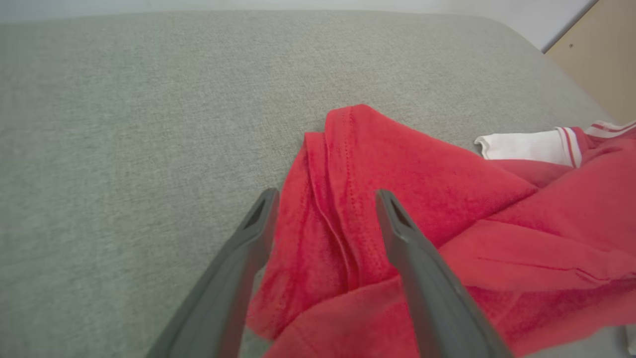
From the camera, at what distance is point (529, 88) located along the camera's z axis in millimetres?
310

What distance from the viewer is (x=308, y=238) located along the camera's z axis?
12.3 cm

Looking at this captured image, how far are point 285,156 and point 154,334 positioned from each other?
108 millimetres

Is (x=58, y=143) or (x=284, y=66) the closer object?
(x=58, y=143)

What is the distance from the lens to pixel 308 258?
118mm

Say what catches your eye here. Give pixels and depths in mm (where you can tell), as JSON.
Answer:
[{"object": "folded red hem", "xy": [343, 199], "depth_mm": 129}, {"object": "pale wooden panel", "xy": [596, 64]}]

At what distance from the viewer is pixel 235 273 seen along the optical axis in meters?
0.07

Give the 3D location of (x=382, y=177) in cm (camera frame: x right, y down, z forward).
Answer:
(3.7, -0.7, 14.0)

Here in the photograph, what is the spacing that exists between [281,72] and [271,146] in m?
0.07

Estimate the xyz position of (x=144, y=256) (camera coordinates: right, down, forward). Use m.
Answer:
(-0.078, 0.030, 0.105)

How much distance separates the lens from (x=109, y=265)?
0.10 meters

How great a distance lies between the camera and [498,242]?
0.412 feet

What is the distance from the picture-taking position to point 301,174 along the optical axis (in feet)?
0.45

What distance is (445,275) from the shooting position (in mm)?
68

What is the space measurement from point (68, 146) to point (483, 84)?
367 mm

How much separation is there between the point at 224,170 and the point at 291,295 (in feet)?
0.25

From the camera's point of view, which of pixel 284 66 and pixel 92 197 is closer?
pixel 92 197
